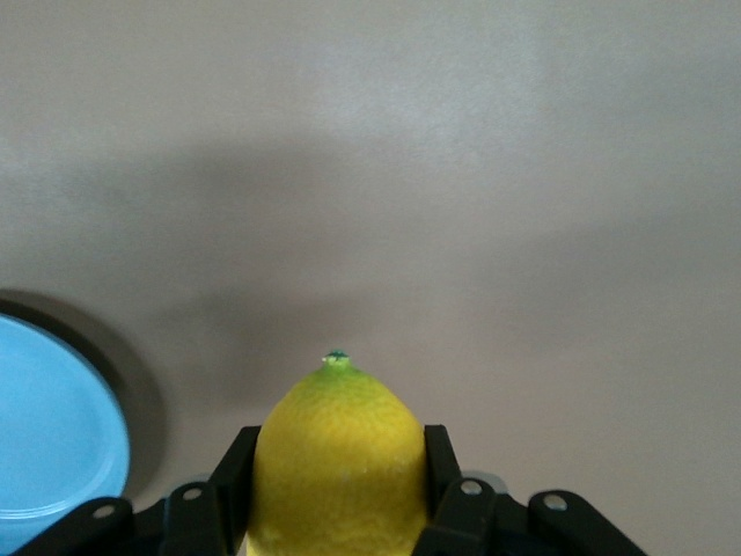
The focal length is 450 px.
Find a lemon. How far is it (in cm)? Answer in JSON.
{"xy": [340, 469], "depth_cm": 12.3}
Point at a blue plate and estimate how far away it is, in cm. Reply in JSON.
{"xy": [63, 425], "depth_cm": 31.2}
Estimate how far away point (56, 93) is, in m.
0.261
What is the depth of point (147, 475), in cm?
34.1
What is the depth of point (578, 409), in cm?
34.8
